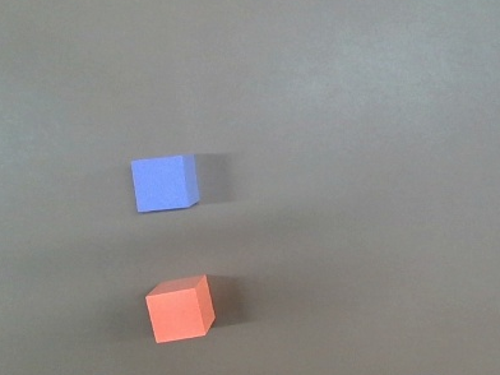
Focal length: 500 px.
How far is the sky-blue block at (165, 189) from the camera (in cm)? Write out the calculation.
True span ≈ 6.0 cm
Edge pixels: (162, 157), (168, 209)
Apparent span = √((168 - 162)² + (209 - 157)²) = 52 px
Distance from the camera = focal length × true span / apparent span = 500 × 6.0 / 52 = 57.7 cm
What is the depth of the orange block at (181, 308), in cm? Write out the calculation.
True span ≈ 7.5 cm
Edge pixels: (149, 315), (210, 303)
Apparent span = √((210 - 149)² + (315 - 303)²) = 62 px
Distance from the camera = focal length × true span / apparent span = 500 × 7.5 / 62 = 60.5 cm
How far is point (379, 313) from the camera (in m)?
0.650
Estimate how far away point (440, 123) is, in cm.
61.1
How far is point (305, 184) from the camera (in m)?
0.627
